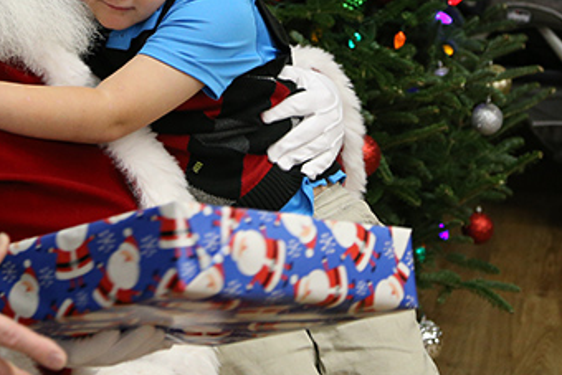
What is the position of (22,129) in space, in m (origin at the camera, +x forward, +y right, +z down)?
(1.49, -0.37, -0.08)

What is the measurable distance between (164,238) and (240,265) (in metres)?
0.08

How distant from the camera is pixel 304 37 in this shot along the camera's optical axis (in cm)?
245

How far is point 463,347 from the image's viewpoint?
10.5 ft

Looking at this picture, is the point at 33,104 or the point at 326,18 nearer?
the point at 33,104

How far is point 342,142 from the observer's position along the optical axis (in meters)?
2.08

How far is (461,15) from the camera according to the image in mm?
2903

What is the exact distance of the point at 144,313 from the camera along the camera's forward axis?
3.46ft

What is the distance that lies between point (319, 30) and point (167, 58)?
907mm

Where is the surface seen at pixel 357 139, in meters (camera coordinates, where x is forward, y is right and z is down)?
(2.09, 0.15, -0.09)

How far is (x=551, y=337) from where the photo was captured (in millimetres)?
3261

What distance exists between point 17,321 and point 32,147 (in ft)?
1.74

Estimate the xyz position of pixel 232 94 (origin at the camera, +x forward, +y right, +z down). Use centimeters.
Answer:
(176, -8, -15)

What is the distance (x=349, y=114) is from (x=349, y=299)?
40.1 inches

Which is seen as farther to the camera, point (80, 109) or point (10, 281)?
point (80, 109)

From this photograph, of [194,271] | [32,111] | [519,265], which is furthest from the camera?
[519,265]

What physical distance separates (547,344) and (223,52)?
6.20ft

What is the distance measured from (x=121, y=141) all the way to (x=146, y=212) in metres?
0.69

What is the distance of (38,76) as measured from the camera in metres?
1.61

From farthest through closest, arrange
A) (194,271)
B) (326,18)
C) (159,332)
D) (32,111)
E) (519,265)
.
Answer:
(519,265), (326,18), (32,111), (159,332), (194,271)

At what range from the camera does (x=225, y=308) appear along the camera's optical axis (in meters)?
1.04

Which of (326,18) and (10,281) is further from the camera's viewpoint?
(326,18)

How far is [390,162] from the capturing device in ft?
8.66
